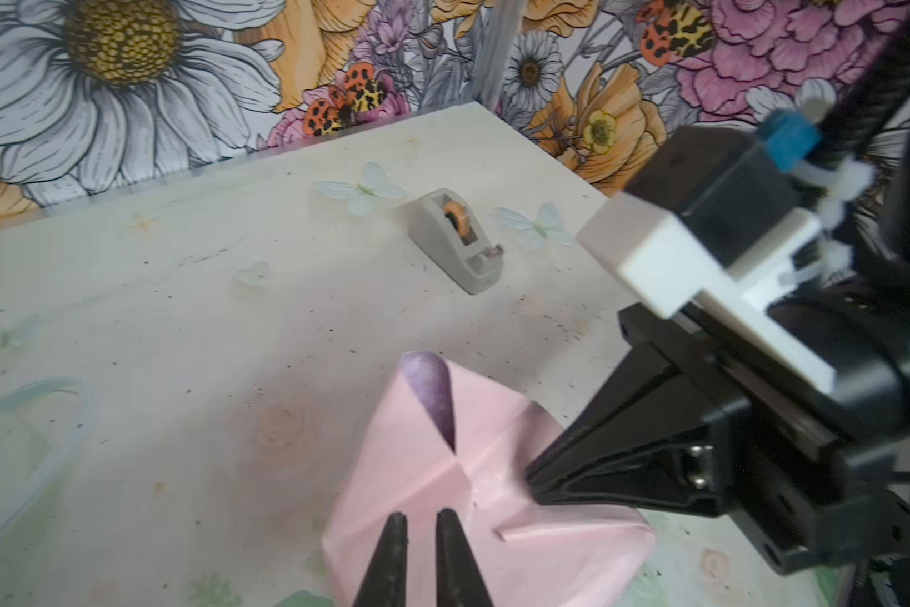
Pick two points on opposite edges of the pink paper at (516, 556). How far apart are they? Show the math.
Real size ≈ 12.1 cm
Edges: (350, 474), (612, 604)
Apparent size = √((612 − 350)² + (604 − 474)²) = 292 px
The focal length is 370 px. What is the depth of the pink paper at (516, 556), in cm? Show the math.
Depth = focal length × real size / apparent size = 370 × 12.1 / 292 = 15.3 cm
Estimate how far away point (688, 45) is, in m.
0.508
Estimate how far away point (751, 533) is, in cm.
15.1
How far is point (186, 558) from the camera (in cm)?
24.8
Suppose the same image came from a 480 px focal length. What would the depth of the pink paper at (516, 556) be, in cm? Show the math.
Depth = focal length × real size / apparent size = 480 × 12.1 / 292 = 19.9 cm
